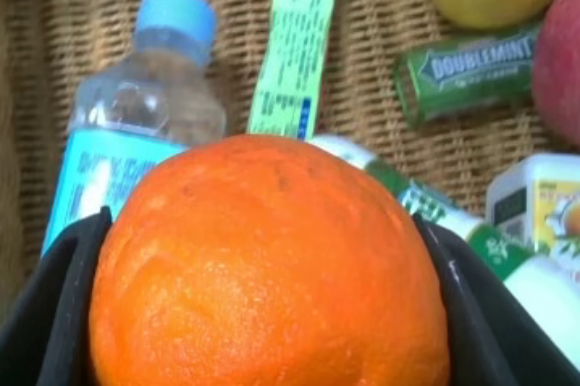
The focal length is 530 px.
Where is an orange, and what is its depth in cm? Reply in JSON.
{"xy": [270, 327], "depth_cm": 8.0}
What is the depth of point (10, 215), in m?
0.22
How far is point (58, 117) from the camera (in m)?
0.25
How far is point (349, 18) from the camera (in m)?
0.25
